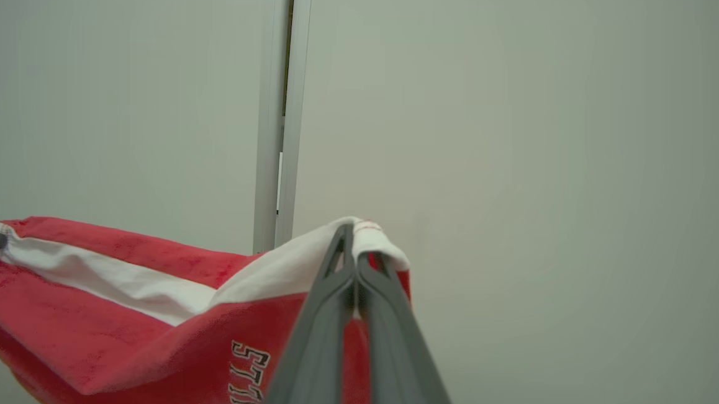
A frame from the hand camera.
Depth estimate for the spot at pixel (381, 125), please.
498 millimeters
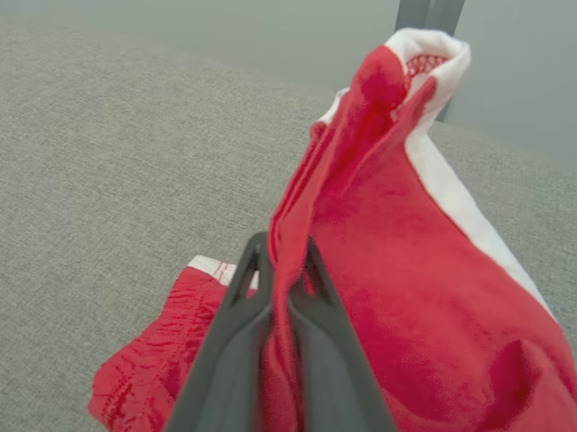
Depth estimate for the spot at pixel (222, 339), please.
71 millimeters
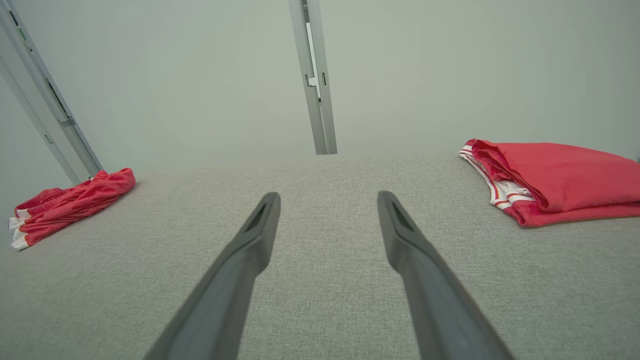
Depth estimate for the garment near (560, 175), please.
284 millimeters
